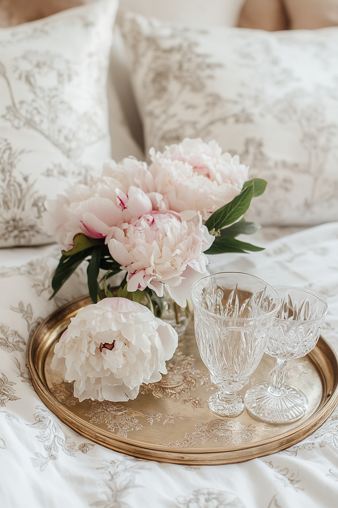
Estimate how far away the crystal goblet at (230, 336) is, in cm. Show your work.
Edge pixels: (256, 277), (212, 410)
Physical size ≈ 16.2 cm
Size in the image = √((256 − 212)² + (410 − 277)²) = 140 px
Focal length ≈ 410 px
Depth = focal length × physical size / size in the image = 410 × 16.2 / 140 = 47.4 cm
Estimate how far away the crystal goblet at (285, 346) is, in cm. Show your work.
Edge pixels: (306, 289), (269, 422)
Physical size ≈ 16.5 cm
Size in the image = √((306 − 269)² + (422 − 289)²) = 138 px
Depth = focal length × physical size / size in the image = 410 × 16.5 / 138 = 49.0 cm
